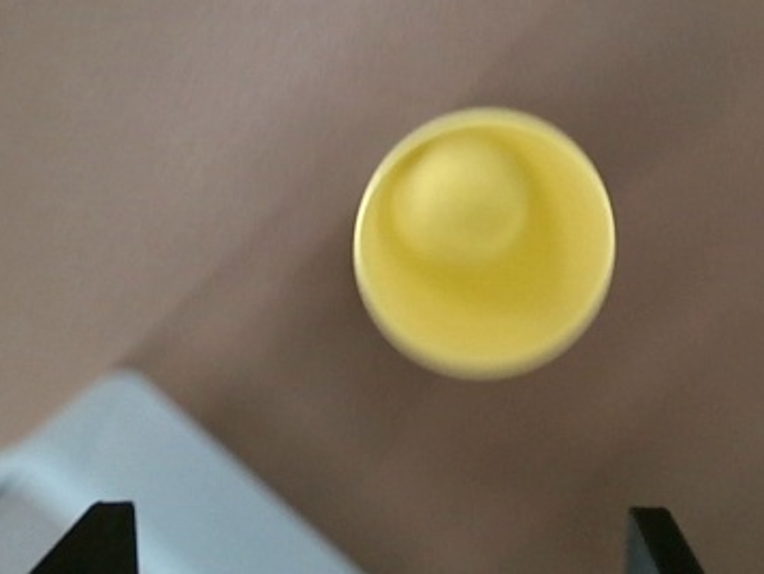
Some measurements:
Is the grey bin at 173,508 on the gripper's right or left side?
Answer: left
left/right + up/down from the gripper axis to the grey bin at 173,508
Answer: 74 mm left, 42 mm down
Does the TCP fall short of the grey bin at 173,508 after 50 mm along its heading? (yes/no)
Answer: yes
